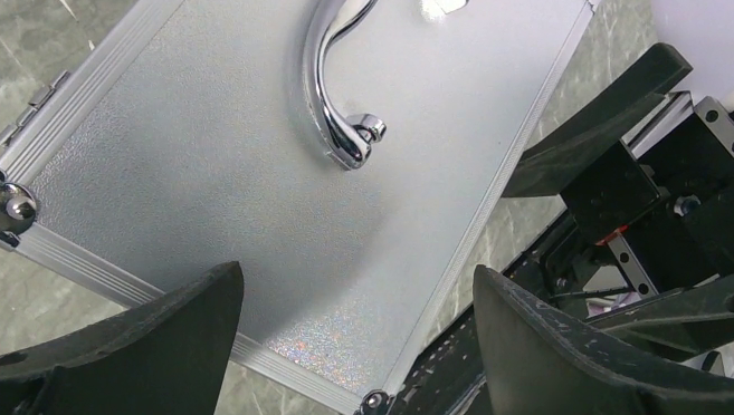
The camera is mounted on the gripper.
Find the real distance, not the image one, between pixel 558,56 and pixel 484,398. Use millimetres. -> 338
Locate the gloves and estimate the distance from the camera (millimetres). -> Gloves not visible.
